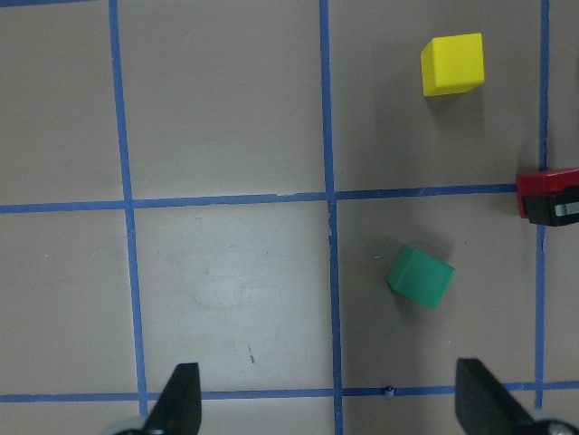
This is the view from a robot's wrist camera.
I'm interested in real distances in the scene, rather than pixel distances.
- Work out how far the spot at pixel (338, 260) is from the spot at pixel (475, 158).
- Measured point to point, the spot at pixel (338, 260) and the spot at pixel (475, 158) are 19.5 cm apart.
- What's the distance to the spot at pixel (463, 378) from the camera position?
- Looking through the camera, the spot at pixel (463, 378) is about 13.8 cm away.
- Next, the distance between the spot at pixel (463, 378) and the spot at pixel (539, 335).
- A string stretched from the spot at pixel (463, 378) to the spot at pixel (539, 335) would measure 43.8 cm.
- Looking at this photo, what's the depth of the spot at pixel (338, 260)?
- Measured from the camera, the spot at pixel (338, 260) is 49.6 cm away.
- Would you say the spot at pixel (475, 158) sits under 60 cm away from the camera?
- yes
